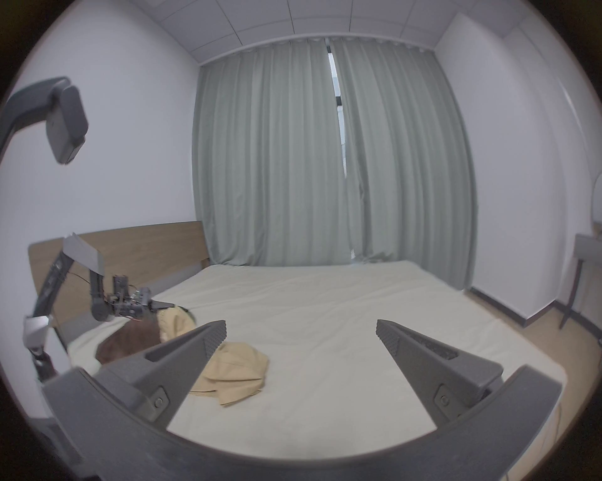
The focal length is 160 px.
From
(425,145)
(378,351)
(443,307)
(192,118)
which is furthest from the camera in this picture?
(192,118)

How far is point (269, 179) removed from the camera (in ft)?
4.513

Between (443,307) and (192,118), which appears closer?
(443,307)

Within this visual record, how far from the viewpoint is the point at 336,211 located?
1371 mm

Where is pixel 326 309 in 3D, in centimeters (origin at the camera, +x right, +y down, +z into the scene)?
(12.5, 32.6, 73.5)

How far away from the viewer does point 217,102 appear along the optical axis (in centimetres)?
129.0

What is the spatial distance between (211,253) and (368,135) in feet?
6.104

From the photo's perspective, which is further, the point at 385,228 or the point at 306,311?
the point at 385,228

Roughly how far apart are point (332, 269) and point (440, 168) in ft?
4.458

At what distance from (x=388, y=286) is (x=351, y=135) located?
1.225 meters

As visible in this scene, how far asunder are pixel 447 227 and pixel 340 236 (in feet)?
3.390

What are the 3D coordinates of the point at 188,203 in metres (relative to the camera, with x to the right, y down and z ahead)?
(-1.139, -0.387, 1.433)

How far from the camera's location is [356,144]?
122.9 centimetres

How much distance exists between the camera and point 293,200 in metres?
1.385

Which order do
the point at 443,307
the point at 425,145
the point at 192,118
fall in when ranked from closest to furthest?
the point at 443,307 → the point at 425,145 → the point at 192,118

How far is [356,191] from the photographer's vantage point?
128.9 centimetres

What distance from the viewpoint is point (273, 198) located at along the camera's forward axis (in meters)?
1.405

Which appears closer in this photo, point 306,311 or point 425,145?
point 306,311

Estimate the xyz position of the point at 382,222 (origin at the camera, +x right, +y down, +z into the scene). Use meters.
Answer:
(0.703, -0.159, 1.299)

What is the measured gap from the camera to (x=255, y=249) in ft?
4.945

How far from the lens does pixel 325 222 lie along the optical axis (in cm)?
139.3

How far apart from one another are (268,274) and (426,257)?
1.435 meters

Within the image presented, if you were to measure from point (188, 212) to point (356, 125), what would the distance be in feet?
5.884
